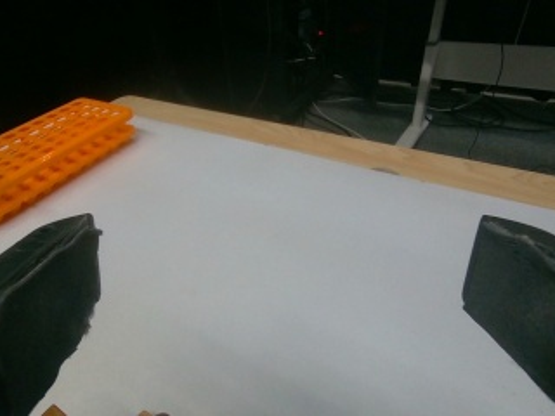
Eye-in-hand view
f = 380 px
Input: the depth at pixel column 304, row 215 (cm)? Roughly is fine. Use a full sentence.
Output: From the viewpoint of this photo, pixel column 304, row 215 is 39 centimeters away.
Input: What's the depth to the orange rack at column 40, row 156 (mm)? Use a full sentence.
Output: From the viewpoint of this photo, the orange rack at column 40, row 156 is 425 millimeters away.
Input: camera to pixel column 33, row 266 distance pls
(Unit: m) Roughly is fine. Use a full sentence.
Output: Pixel column 33, row 266 has a depth from the camera of 0.06 meters.
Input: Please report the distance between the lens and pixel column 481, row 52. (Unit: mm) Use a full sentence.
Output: Pixel column 481, row 52 has a depth from the camera of 1488 millimeters.
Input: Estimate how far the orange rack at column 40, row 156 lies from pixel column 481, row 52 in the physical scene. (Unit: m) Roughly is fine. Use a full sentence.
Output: The direct distance between pixel column 481, row 52 and the orange rack at column 40, row 156 works out to 1.58 meters.
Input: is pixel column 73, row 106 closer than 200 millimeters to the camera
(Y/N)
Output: N
